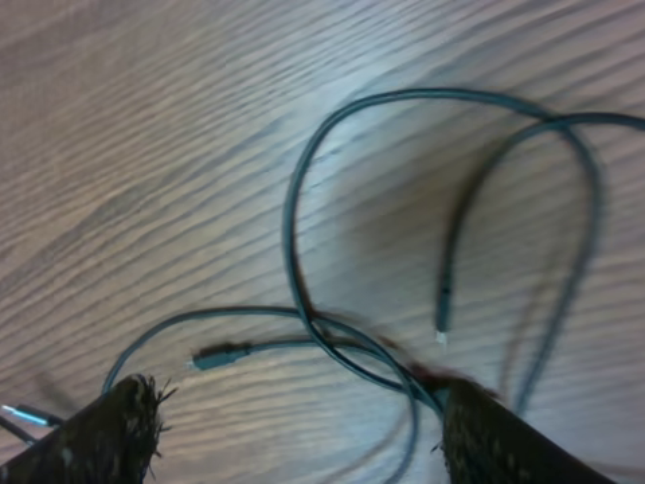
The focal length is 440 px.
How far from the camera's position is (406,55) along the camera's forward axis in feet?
0.68

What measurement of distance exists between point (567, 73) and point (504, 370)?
0.494 feet

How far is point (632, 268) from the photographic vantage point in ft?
0.70

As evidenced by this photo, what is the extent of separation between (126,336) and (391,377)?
0.541 feet

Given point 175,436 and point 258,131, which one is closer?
point 258,131

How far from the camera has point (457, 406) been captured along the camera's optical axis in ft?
0.29

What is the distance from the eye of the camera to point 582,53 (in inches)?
7.69

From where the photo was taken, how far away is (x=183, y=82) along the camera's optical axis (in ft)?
0.74

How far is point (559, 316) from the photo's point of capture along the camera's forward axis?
0.23 meters

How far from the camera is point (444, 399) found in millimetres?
244

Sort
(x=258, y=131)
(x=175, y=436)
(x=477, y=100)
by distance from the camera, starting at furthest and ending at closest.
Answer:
(x=175, y=436) → (x=258, y=131) → (x=477, y=100)

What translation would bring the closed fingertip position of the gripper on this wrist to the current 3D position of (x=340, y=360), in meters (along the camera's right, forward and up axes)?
(0.014, 0.152, -0.033)

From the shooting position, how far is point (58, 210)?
25.6 centimetres

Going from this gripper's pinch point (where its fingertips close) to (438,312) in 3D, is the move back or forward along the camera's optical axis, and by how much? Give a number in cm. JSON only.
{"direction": "forward", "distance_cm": 13.8}

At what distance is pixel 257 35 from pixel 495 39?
11.2cm

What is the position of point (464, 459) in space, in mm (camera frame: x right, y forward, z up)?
(27, 84, -41)

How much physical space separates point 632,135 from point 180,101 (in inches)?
8.62

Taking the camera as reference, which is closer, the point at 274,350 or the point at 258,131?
the point at 258,131

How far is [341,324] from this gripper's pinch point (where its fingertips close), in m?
0.15

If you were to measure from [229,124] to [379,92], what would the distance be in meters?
0.08

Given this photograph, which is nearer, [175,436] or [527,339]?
[527,339]

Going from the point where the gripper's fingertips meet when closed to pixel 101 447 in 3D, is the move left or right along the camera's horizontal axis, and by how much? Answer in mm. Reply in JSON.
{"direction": "left", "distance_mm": 33}

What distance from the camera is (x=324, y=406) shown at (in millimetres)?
260

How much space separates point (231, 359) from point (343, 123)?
151 mm

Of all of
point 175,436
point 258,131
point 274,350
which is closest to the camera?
point 258,131

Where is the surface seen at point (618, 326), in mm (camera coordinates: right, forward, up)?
(148, 222, -42)

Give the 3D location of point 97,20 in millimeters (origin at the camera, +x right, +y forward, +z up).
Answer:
(-119, 225, 117)
